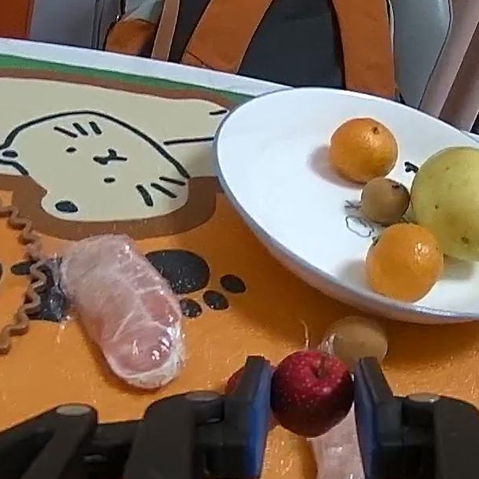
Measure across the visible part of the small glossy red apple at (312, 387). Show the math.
Physical size ~ 2.1 cm
Endpoints: (309, 436), (315, 351)
Size in pixels = sqrt((315 - 309)**2 + (436 - 351)**2) = 85 px
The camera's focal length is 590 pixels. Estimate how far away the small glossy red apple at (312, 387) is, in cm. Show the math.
Distance from the camera = focal length * physical size / size in pixels = 590 * 2.1 / 85 = 14.6 cm
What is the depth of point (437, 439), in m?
0.09
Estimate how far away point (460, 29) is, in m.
1.55
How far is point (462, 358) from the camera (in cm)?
29.3
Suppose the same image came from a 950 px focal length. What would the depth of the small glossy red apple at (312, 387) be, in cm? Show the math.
Distance from the camera = focal length * physical size / size in pixels = 950 * 2.1 / 85 = 23.5 cm
